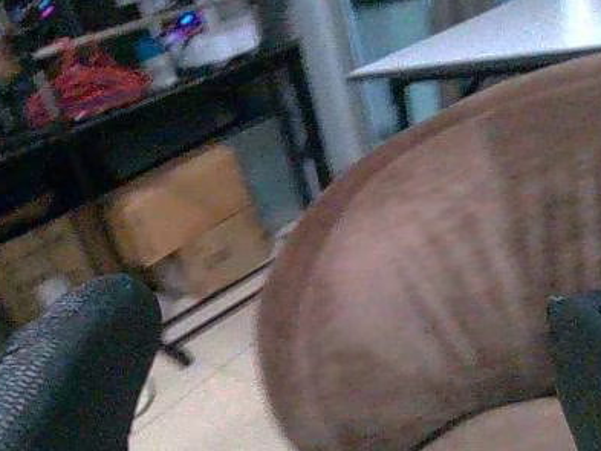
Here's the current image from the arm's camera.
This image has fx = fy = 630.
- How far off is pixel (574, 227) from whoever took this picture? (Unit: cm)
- 68.0 centimeters.
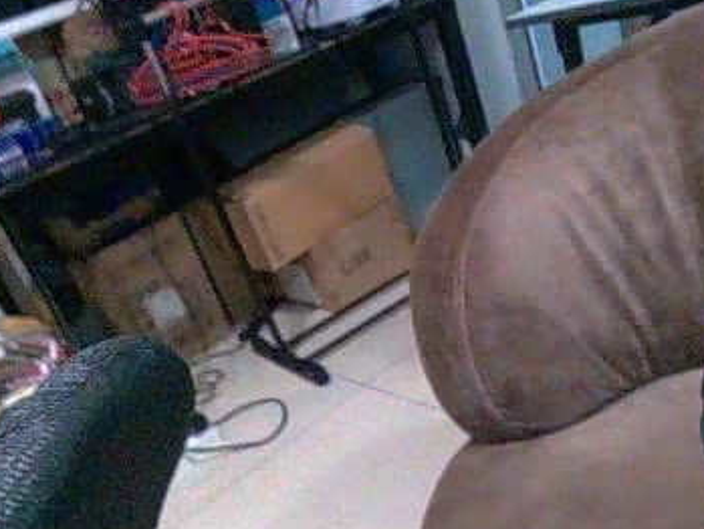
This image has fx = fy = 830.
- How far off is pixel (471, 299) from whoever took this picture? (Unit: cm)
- 84.3 centimeters.
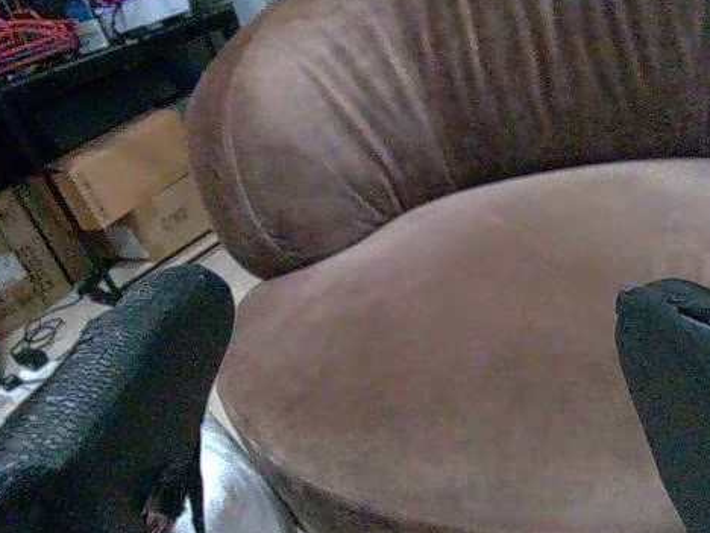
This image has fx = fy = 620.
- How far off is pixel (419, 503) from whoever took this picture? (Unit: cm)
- 41.7 centimeters.
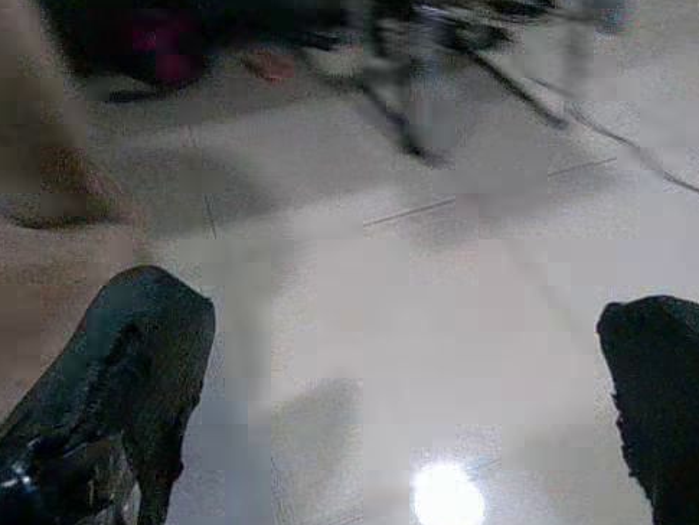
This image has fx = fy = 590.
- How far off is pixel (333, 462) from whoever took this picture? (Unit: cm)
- 84.8 centimeters.
